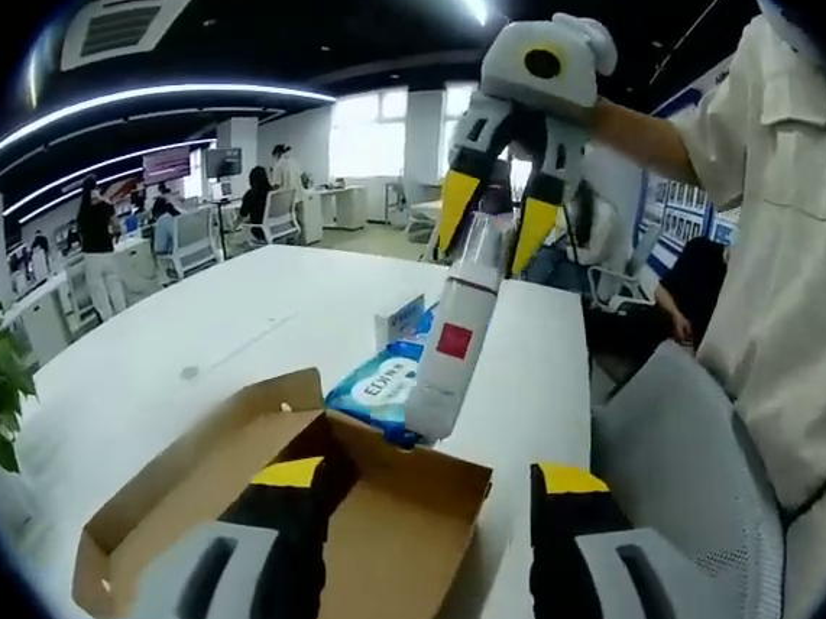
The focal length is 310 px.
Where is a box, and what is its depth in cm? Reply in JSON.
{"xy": [402, 528], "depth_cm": 23.4}
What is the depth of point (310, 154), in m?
4.63
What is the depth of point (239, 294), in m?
0.68
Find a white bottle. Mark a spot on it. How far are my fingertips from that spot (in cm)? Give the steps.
Where the fingertips would meet: pixel (425, 440), depth ≈ 12.4 cm
White bottle: pixel (472, 285), depth ≈ 14.9 cm
Forward = object depth − fingertip depth = 14.9 − 12.4 = 2.5 cm
Right of the fingertips ≈ 2.3 cm
Down from the fingertips ≈ -6.9 cm
Distance = √(forward² + right² + down²) = √(2.5² + 2.3² + (-6.9)²) = 7.7 cm
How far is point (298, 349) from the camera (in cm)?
48.6
